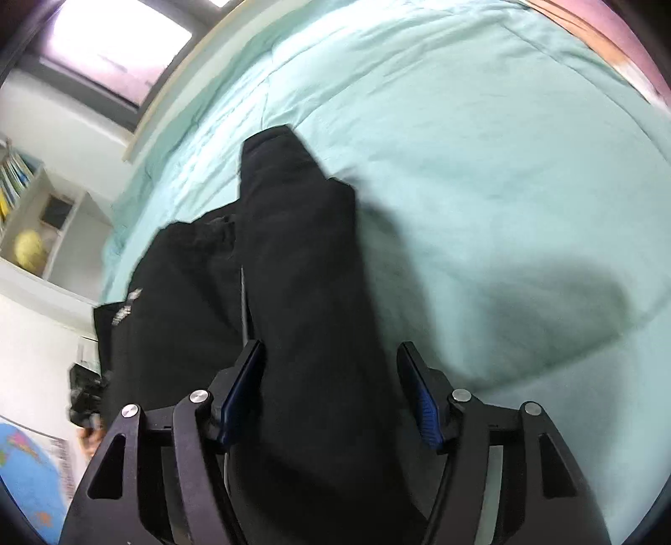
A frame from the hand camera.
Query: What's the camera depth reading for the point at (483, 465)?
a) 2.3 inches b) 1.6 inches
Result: b)
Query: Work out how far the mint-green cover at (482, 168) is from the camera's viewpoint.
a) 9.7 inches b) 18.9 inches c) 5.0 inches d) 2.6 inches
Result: c)
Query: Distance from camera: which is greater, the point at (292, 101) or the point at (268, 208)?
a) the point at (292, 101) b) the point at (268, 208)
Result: a)
